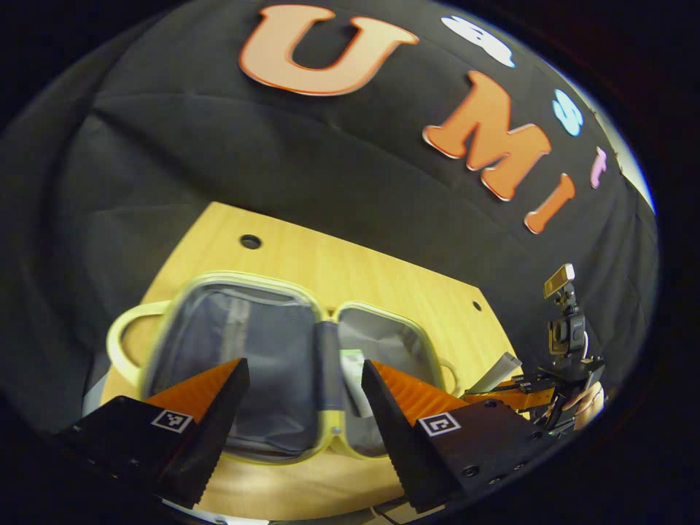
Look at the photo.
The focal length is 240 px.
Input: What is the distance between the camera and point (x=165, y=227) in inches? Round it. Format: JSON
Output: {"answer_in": 20}
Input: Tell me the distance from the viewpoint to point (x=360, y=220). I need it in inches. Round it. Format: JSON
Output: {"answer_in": 25}
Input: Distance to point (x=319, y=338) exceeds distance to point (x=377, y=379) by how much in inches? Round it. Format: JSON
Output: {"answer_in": 6}
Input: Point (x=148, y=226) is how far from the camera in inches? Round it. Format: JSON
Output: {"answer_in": 19}
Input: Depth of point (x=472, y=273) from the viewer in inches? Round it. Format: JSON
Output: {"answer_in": 31}
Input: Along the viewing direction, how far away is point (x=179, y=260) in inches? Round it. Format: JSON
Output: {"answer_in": 12}
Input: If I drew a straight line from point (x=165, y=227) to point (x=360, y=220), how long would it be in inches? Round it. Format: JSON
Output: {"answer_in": 22}
